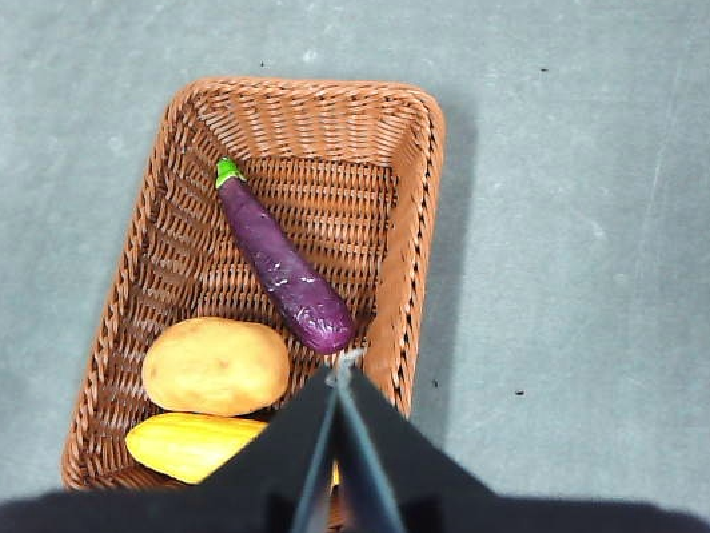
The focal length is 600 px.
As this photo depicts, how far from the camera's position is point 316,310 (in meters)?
0.37

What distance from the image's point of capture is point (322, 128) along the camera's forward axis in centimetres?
42.8

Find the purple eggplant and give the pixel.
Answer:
[284,266]

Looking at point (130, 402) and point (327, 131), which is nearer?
point (130, 402)

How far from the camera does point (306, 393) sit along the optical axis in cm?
11.0

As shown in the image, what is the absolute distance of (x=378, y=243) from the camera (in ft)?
1.39

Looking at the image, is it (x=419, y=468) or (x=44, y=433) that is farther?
(x=44, y=433)

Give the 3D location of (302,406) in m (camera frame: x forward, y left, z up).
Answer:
(0.104, 0.009, -0.024)

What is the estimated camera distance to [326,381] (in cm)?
11.5

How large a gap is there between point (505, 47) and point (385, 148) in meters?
0.14

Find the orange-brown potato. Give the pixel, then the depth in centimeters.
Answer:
(216,364), 34.3 centimeters

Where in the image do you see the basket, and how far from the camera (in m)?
[414, 242], 0.360 m

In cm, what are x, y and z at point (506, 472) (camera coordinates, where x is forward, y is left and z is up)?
(37.2, -9.2, -12.6)

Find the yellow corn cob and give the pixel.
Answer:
[191,444]

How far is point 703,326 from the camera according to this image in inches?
15.11

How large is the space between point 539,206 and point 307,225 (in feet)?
0.54

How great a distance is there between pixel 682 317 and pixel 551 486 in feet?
0.45

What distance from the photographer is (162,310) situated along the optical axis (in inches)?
15.85

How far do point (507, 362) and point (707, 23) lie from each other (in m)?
0.30

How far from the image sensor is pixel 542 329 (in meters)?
0.40

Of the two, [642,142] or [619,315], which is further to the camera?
[642,142]
